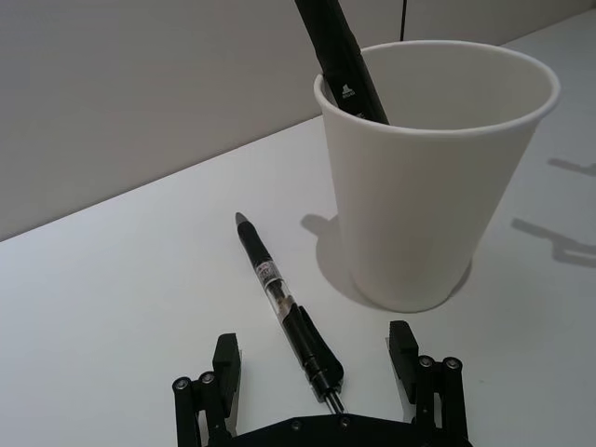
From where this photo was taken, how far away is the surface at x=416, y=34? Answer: 39.1 centimeters.
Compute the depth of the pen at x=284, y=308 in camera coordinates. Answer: 19.0 centimeters.
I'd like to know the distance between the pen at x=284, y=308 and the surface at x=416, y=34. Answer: 34.3 centimeters.
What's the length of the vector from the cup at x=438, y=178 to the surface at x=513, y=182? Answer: 18.7 centimeters.
